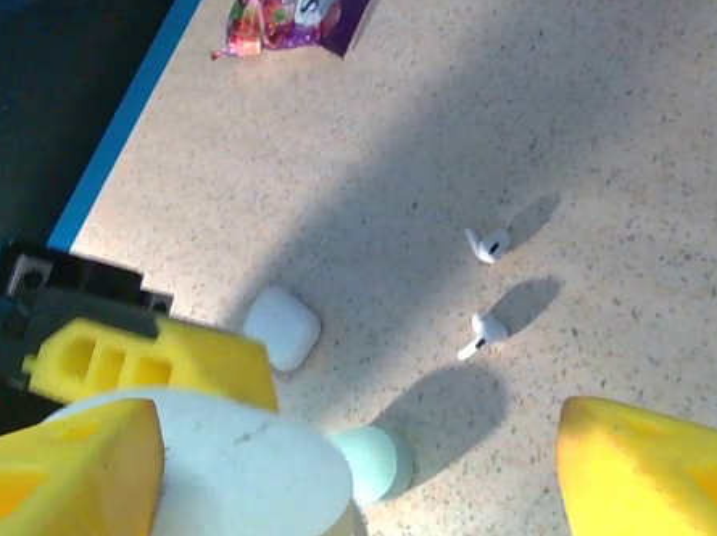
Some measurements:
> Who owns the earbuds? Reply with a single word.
Unknown
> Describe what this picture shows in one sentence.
Yellow gripper fingers reach over a speckled tabletop holding two white earbuds, a small white case, a pale green rounded object, a large white object and a colourful wrapper.
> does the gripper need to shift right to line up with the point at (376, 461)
Yes
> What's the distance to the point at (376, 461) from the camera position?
33.9 centimetres
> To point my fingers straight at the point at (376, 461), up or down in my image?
Down
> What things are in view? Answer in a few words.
Earbuds, white case, pale green object, large white object, colourful wrapper, yellow gripper fingers
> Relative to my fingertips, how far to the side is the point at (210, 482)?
Left by 2.2 centimetres
